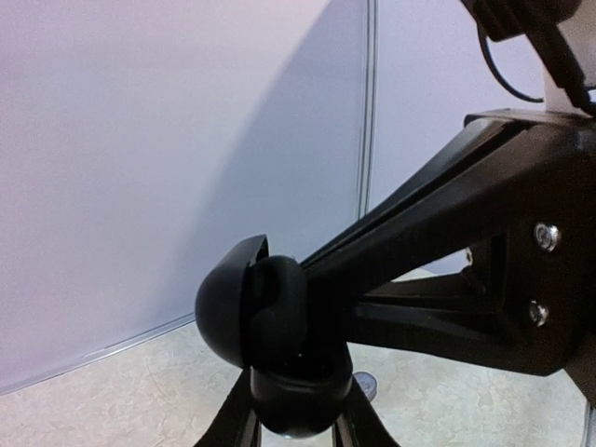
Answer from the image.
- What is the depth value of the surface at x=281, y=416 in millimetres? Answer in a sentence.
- The surface at x=281, y=416 lies at roughly 61 mm from the camera.
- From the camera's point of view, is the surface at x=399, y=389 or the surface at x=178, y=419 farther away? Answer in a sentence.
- For the surface at x=178, y=419 versus the surface at x=399, y=389, the deeper object is the surface at x=399, y=389.
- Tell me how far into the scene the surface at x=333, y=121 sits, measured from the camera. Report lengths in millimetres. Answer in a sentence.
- Looking through the camera, the surface at x=333, y=121 is about 793 mm away.
